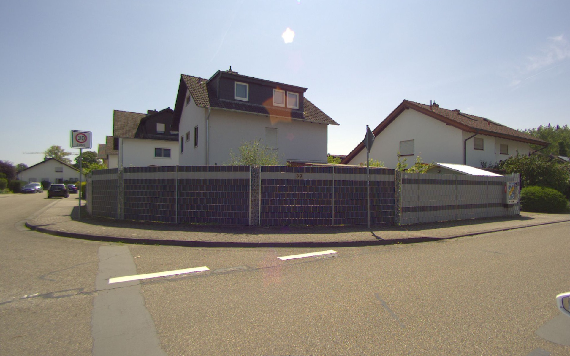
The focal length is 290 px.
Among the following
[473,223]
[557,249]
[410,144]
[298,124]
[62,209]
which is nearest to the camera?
[557,249]

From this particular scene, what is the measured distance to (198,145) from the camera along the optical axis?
58.1 feet

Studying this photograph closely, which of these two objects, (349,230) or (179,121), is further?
(179,121)

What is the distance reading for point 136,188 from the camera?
10252 mm

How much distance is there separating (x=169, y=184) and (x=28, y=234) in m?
3.90

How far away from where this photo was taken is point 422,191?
37.0ft

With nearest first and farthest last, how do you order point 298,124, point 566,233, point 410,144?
1. point 566,233
2. point 298,124
3. point 410,144

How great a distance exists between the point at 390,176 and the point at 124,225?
8.83 metres

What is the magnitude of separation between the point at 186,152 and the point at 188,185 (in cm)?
1203

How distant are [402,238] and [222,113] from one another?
13048 millimetres

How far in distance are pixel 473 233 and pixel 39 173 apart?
3762 inches

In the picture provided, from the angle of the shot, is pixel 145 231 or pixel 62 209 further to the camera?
pixel 62 209

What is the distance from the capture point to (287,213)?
9.23m

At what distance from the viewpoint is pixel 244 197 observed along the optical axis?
9.15 m

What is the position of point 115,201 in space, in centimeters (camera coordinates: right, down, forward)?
(-625, 74, 1062)

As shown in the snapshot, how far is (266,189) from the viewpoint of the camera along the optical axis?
30.1 feet

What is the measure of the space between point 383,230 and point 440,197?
4.89 m

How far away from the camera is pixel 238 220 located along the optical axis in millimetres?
9230

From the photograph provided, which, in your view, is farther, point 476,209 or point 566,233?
point 476,209

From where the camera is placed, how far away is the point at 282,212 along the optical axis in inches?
365

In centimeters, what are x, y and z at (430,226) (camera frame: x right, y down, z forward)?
(493, 153, 1003)

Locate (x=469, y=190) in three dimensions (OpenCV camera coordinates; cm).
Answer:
(811, 44, 1303)

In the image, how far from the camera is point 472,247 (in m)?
7.02
